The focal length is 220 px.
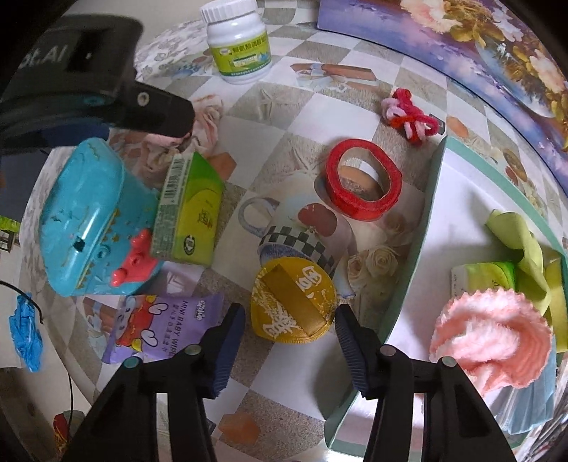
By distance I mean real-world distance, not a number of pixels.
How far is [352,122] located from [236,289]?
163 millimetres

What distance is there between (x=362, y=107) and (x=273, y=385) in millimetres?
237

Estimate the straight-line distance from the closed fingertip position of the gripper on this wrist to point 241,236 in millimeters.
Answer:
59

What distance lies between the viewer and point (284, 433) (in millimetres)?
116

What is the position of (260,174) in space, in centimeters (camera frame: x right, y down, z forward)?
(-2.0, -5.6, 15.4)

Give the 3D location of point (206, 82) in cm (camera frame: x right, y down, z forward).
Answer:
(-9.6, -19.6, 18.7)

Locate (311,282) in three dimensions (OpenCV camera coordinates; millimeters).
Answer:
(13, 18, 119)

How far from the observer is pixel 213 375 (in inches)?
2.65

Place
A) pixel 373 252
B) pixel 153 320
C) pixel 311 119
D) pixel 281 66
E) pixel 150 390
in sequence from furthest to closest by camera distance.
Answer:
pixel 281 66
pixel 311 119
pixel 373 252
pixel 153 320
pixel 150 390

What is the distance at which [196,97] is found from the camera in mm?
182

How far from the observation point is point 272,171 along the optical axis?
154mm

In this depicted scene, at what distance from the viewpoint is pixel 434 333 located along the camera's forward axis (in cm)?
9.9

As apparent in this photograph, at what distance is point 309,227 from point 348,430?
0.15 m

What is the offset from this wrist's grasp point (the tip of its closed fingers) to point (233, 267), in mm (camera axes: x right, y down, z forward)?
(-38, -25, 13)

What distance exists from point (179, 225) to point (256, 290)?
5.5 centimetres

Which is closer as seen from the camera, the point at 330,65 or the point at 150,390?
the point at 150,390

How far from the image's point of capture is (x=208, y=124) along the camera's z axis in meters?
0.14

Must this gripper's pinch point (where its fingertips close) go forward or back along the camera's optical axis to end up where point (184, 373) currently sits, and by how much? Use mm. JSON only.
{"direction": "back", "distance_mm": 68}

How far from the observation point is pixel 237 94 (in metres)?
0.18

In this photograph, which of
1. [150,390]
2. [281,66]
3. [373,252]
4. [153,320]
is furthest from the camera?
[281,66]

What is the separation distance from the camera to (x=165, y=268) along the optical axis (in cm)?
14.6

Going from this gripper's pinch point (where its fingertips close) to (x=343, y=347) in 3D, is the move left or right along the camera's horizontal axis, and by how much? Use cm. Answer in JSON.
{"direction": "right", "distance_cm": 2.7}

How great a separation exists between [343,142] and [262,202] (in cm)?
7.2

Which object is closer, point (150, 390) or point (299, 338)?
point (150, 390)

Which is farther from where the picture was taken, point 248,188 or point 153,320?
point 248,188

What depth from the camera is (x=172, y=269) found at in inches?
5.75

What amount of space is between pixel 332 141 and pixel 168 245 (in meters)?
0.14
